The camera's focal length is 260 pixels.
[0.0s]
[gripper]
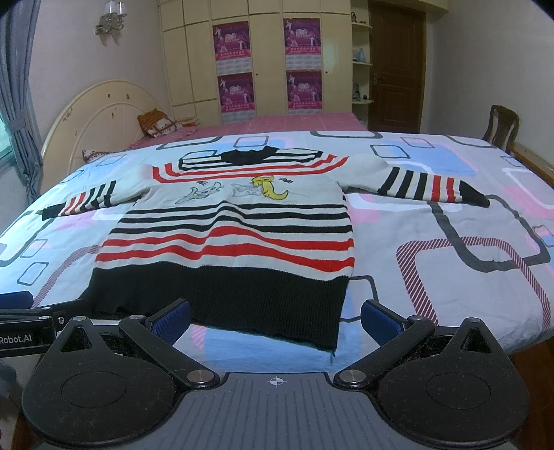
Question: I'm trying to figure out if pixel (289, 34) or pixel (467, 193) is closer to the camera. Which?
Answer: pixel (467, 193)

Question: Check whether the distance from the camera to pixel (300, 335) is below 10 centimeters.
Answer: nope

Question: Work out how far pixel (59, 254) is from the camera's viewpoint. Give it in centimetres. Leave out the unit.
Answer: 31.8

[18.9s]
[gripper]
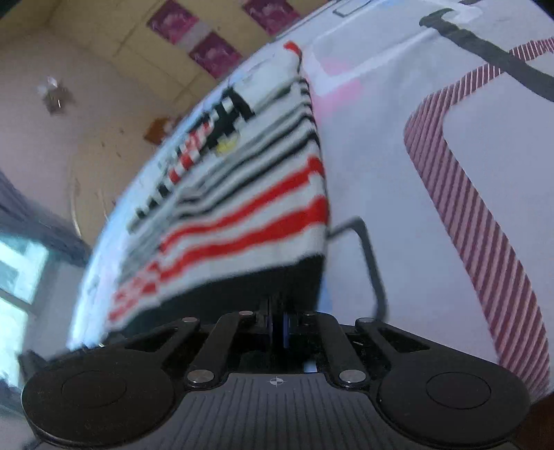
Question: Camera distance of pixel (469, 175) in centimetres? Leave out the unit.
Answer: 11.9

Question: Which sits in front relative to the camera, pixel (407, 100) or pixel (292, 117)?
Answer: pixel (407, 100)

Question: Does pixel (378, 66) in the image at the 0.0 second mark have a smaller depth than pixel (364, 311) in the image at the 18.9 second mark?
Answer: nope

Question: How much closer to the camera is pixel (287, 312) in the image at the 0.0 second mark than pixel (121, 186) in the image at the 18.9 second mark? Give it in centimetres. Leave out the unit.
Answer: 134.5

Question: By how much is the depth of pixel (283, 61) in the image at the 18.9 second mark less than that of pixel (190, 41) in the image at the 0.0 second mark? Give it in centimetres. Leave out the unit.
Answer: 165.8

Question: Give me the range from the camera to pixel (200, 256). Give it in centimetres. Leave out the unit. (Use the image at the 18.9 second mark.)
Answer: 24.7

